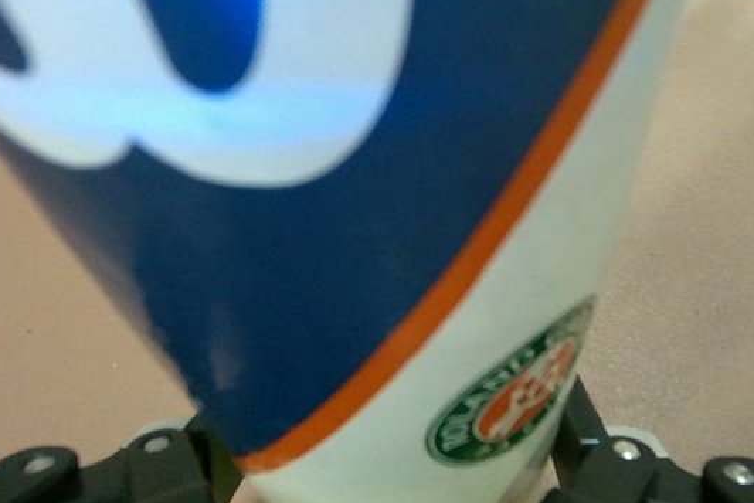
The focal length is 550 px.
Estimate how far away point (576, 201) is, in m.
0.081
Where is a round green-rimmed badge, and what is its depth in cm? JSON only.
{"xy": [509, 401], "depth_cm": 8.3}
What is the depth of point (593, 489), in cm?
8.0
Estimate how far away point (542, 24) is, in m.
0.069
